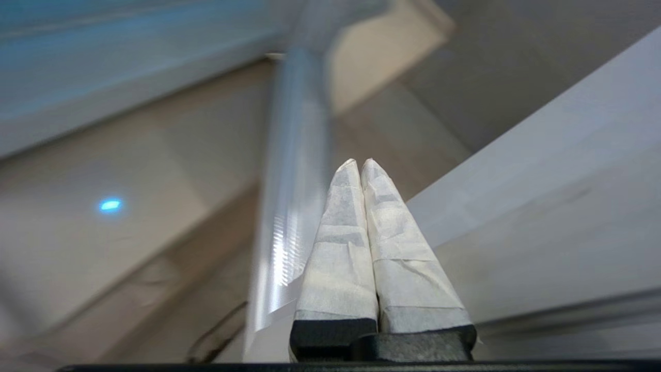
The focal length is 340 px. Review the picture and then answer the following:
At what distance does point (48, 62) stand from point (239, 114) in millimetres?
174

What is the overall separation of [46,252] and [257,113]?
0.24m

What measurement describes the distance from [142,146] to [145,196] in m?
0.05

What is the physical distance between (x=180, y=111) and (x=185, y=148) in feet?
0.15

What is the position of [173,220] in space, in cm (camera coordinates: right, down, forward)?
(-14.2, 2.6, 30.5)

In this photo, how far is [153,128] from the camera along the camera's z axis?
334 millimetres

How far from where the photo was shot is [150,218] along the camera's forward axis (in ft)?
0.97

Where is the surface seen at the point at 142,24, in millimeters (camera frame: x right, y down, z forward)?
(-183, -163, 327)

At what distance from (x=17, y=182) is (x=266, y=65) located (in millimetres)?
295

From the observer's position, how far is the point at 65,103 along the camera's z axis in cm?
25.9

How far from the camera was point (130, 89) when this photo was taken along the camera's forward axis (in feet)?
0.98

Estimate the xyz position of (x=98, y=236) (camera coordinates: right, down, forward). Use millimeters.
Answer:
(-186, 36, 270)

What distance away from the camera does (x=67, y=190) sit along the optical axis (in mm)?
274

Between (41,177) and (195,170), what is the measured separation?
0.386 feet

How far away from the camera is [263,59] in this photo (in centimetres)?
44.4

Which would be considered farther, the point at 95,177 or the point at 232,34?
the point at 232,34

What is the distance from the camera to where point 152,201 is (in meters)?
0.30

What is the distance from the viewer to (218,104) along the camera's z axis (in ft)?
1.27

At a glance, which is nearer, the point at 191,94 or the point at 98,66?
the point at 98,66

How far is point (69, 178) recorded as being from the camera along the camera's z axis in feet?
0.92

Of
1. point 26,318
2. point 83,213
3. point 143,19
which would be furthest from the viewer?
point 143,19

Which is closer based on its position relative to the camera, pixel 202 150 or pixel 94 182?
pixel 94 182

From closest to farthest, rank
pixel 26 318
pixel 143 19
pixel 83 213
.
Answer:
pixel 26 318
pixel 83 213
pixel 143 19
